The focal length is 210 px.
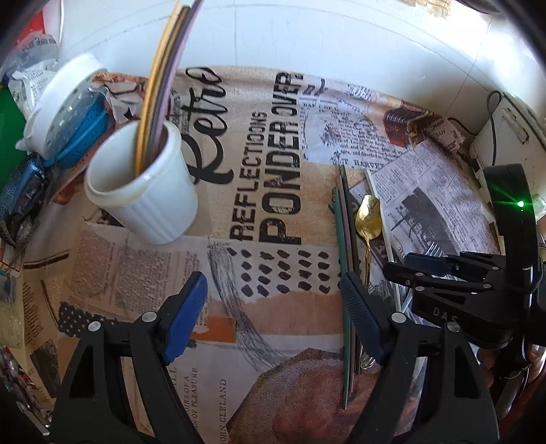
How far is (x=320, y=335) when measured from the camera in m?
0.161

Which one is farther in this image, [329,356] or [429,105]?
[429,105]

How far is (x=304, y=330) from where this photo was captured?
0.163 meters

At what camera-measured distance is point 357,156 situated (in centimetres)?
26.4

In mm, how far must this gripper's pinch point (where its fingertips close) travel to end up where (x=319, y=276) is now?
72

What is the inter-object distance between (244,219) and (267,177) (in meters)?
0.059

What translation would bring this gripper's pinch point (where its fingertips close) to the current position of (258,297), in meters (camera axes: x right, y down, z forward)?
(-0.013, 0.033, 0.044)

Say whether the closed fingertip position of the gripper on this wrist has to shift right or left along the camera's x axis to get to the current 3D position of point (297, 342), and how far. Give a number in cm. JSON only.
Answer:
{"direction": "right", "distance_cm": 2.1}

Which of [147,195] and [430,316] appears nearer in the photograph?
[430,316]

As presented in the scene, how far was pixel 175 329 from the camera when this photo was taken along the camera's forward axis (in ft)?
0.227

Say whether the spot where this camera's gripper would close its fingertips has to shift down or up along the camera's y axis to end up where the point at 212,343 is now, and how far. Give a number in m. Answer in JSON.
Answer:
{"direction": "down", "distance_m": 0.071}

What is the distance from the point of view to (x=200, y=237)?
0.197 m

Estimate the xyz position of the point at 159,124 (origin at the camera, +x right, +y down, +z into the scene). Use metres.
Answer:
(-0.092, -0.078, 0.139)

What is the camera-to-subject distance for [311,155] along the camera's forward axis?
256 millimetres

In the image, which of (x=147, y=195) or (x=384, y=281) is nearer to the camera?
(x=147, y=195)

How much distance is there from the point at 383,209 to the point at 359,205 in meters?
0.032

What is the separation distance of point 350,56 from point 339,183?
22.4 cm

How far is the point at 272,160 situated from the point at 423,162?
255 mm

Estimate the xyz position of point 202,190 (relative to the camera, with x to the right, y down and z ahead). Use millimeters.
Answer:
(-79, -33, 223)

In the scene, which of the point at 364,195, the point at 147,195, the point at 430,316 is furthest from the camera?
the point at 364,195

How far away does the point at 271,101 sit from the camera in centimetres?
31.1

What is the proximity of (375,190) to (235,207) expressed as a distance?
16.5 cm

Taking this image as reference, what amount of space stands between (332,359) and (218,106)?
1.223 ft

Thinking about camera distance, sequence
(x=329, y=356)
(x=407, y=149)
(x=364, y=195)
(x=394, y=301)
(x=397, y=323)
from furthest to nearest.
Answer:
(x=407, y=149) > (x=364, y=195) > (x=394, y=301) > (x=329, y=356) > (x=397, y=323)

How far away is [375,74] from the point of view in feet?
0.868

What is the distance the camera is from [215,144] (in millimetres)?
258

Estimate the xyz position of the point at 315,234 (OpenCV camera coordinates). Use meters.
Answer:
(0.041, 0.014, 0.206)
